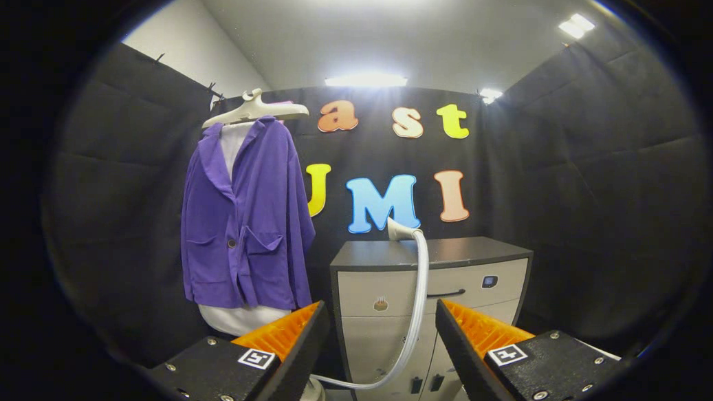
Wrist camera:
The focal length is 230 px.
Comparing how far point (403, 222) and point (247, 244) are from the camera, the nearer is point (247, 244).
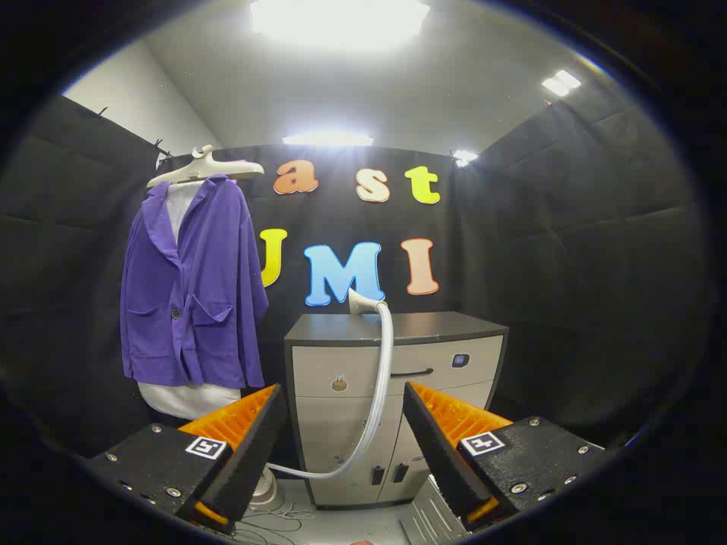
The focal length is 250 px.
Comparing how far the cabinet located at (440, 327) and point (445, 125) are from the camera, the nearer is the cabinet located at (440, 327).
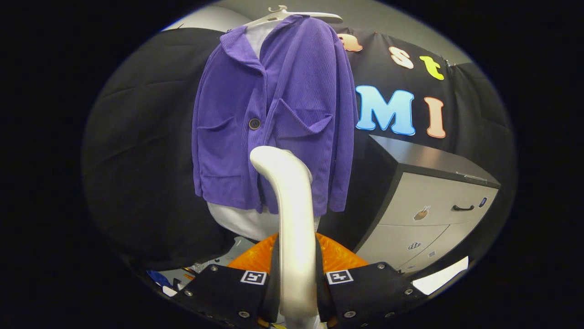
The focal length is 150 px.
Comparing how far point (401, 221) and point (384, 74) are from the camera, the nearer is point (401, 221).
